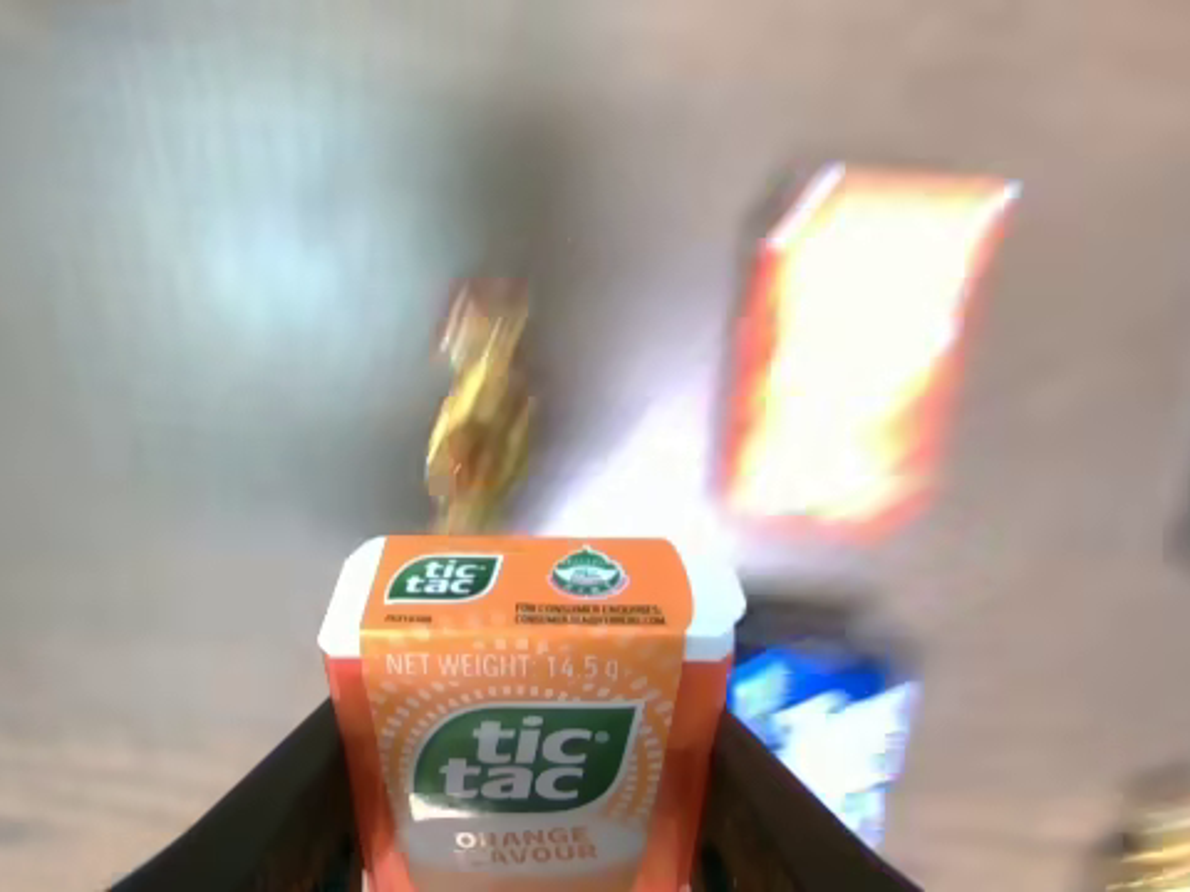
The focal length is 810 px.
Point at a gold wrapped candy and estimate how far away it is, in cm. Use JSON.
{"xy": [482, 422], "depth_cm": 15.3}
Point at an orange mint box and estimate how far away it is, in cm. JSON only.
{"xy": [529, 722], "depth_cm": 7.1}
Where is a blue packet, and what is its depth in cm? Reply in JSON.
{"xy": [826, 707], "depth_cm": 18.2}
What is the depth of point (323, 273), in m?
0.152
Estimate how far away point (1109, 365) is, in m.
0.162
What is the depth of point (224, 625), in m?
0.172
